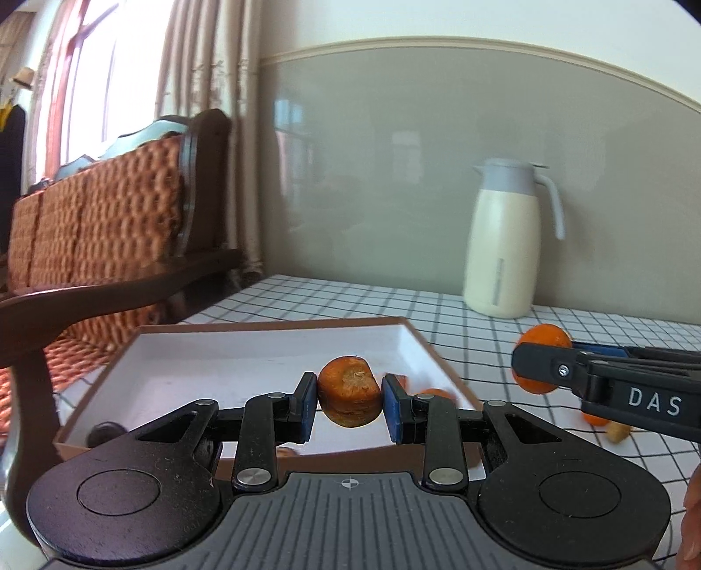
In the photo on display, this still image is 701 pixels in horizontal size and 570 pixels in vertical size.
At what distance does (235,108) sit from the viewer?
0.648 m

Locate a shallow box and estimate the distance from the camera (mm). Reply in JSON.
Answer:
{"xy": [262, 350], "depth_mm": 376}

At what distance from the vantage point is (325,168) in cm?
68.6

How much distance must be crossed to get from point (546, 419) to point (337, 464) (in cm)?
22.3

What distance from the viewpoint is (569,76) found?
45.0 centimetres

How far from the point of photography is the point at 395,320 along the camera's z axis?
0.399 metres

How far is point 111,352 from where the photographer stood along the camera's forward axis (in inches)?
26.20

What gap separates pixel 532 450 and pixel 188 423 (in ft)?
0.302

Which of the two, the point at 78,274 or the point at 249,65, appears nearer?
the point at 249,65

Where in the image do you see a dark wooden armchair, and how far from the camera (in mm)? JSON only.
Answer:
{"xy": [101, 245], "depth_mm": 673}

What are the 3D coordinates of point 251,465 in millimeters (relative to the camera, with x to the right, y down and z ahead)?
(-22, 36, 64)

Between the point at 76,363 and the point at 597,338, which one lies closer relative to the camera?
the point at 597,338

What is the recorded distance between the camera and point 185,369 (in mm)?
341

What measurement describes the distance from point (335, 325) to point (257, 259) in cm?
45.8

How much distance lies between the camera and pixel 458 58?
1.716ft

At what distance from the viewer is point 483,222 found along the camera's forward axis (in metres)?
0.507

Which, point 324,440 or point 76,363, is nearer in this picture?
point 324,440

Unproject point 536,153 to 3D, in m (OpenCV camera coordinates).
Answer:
(0.378, -0.304, 0.536)

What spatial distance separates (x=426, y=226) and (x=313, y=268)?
28.0 cm
